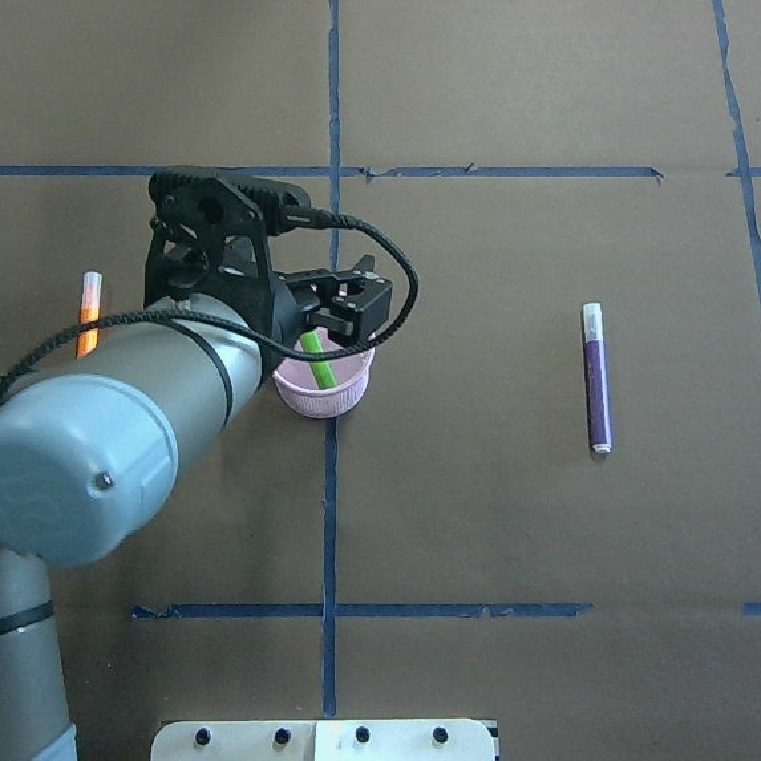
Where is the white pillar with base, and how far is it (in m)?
(175, 739), 0.710 m
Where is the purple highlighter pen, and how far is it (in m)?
(592, 320), 0.842 m
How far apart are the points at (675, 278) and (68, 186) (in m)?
0.58
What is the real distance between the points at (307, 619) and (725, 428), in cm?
39.7
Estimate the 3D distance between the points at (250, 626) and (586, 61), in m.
0.62
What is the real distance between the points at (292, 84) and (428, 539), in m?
0.46
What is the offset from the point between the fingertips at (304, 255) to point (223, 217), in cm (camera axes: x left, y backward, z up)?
3.3, 18.1, 1.5
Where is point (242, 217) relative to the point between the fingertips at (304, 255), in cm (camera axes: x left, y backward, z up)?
2.2, 18.6, 1.5
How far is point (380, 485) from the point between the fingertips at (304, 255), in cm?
23.4
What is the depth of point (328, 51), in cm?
94.4
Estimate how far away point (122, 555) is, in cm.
76.8
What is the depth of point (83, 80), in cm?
93.2
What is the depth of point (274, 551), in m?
0.77
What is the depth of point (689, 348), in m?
0.84
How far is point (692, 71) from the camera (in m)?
0.94
